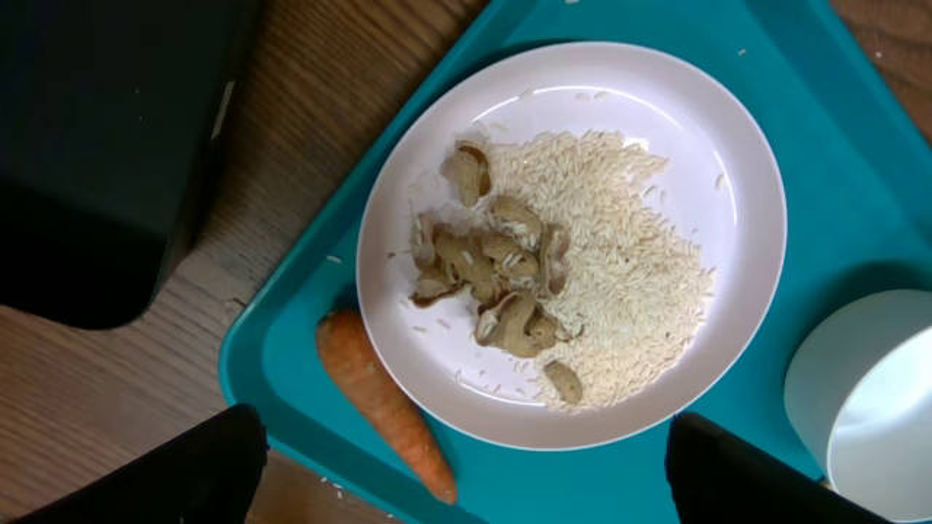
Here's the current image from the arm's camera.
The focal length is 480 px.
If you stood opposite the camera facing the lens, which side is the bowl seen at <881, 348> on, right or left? Left.
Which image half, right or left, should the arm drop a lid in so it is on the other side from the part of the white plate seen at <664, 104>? Left.
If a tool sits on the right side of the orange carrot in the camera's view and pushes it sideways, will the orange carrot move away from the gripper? Yes.
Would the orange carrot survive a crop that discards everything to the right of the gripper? Yes.
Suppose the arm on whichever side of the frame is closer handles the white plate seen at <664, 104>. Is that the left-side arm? No.
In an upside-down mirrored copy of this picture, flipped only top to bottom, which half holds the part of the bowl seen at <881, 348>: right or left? Right.
